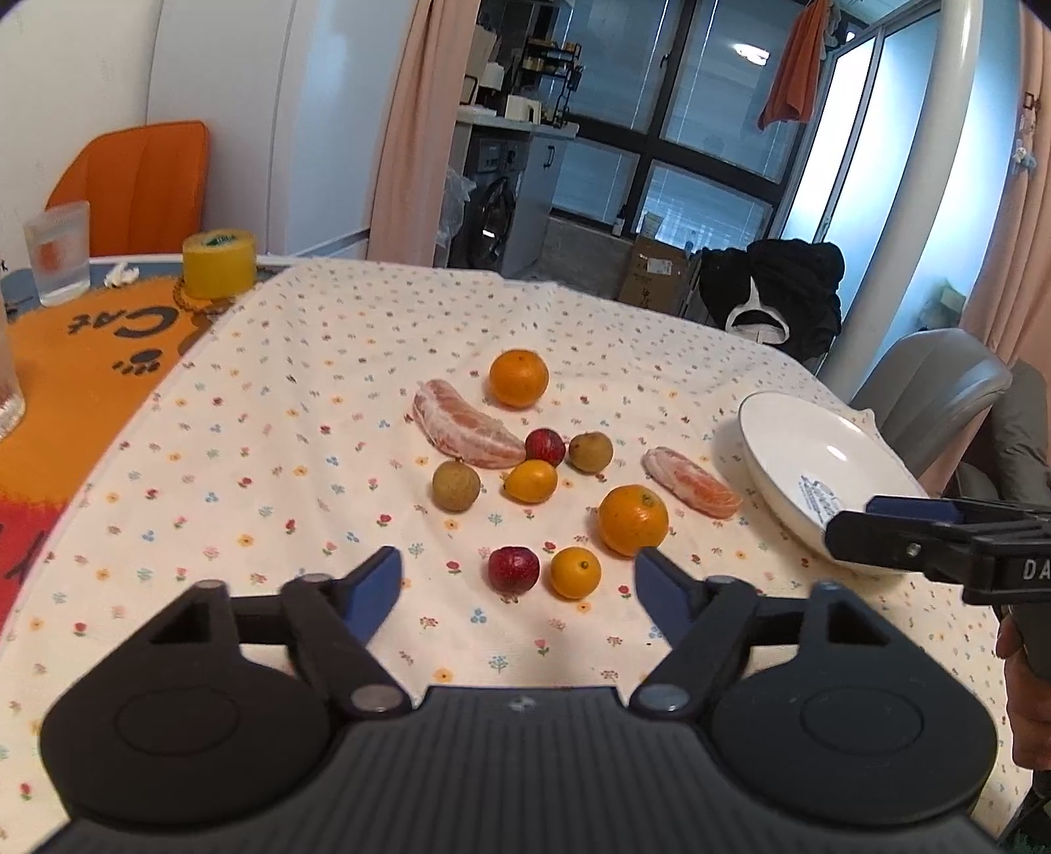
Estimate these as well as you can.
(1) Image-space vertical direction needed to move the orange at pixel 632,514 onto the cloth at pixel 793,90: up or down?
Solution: up
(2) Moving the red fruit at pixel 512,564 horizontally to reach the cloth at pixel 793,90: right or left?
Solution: right
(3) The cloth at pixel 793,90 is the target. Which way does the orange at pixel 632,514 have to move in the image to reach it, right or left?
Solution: right
